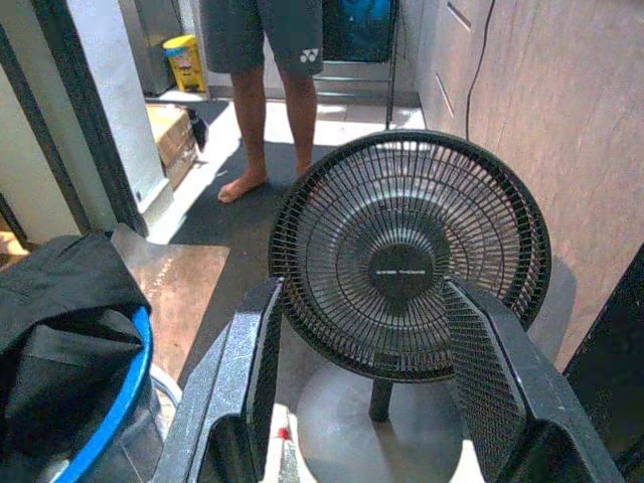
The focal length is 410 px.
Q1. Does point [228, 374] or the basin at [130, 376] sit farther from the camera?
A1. the basin at [130, 376]

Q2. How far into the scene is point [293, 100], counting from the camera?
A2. 1.269 m

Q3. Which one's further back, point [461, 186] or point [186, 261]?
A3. point [186, 261]

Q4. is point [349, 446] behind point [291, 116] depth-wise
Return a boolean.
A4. false

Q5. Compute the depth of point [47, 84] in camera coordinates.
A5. 0.897 m

